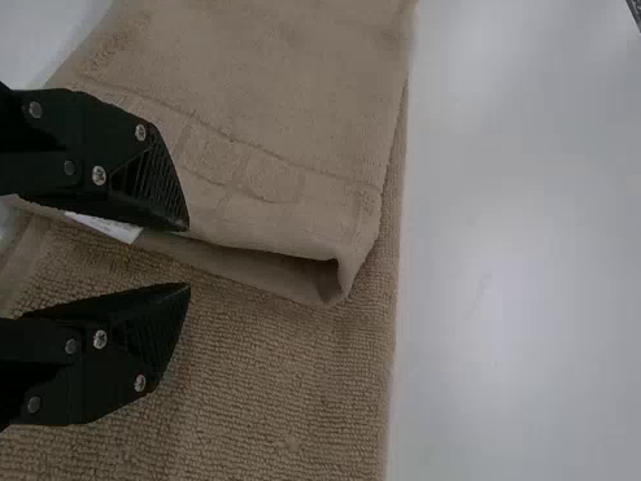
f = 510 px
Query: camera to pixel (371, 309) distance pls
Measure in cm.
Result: 24.3 centimeters or so.
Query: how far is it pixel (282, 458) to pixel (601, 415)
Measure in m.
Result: That's roughly 0.195 meters.
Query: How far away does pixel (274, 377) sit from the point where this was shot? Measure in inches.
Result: It's 8.3 inches away.
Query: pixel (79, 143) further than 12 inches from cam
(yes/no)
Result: No
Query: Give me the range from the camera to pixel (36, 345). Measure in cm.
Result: That's 11.8 centimeters.
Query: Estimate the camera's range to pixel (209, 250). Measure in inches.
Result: Approximately 9.1 inches.
